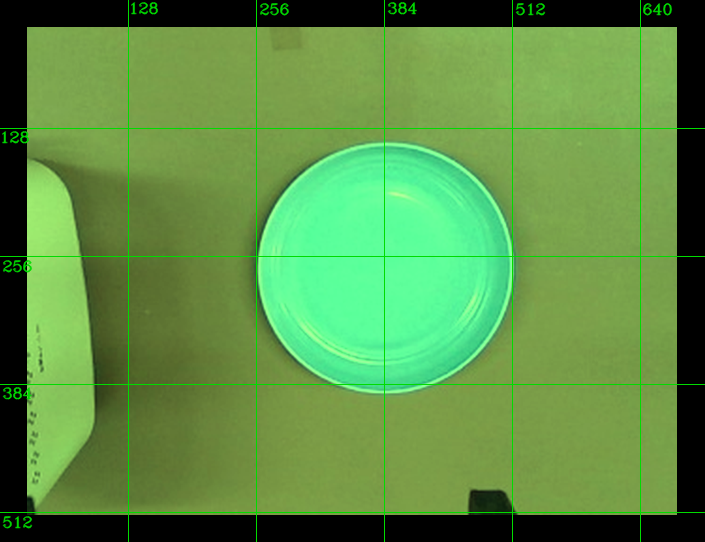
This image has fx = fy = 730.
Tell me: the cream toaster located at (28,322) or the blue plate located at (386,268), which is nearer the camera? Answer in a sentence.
That would be the cream toaster.

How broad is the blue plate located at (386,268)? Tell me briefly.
Probably around 19.9 cm.

